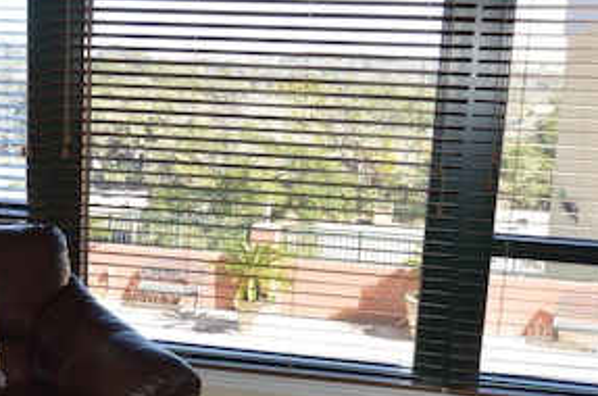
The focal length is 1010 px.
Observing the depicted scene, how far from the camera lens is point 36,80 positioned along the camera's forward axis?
12.1ft

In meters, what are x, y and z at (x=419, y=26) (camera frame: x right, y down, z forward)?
(0.39, -0.57, 3.53)

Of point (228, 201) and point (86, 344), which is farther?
point (228, 201)

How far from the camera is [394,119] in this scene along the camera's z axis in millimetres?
3575

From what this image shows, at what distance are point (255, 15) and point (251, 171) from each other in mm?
541

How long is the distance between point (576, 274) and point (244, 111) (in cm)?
125

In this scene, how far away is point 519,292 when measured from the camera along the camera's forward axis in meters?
3.58

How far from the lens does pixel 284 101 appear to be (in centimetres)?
360

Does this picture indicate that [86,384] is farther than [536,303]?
No

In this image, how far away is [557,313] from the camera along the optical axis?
11.7 ft

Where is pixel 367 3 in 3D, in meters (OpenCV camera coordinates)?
(0.22, -0.65, 3.54)

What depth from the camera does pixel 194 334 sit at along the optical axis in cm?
377

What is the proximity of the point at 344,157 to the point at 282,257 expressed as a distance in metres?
0.42

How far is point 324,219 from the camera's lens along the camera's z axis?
364cm

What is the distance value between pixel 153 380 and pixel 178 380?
7cm

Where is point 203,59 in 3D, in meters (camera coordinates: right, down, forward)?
(-0.34, -0.49, 3.64)

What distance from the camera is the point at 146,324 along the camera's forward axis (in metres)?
3.78

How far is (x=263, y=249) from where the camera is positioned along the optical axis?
12.1 ft

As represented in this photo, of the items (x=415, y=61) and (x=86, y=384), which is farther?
(x=415, y=61)

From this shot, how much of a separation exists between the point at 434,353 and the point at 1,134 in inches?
70.4

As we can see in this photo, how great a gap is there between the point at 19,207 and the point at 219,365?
976mm
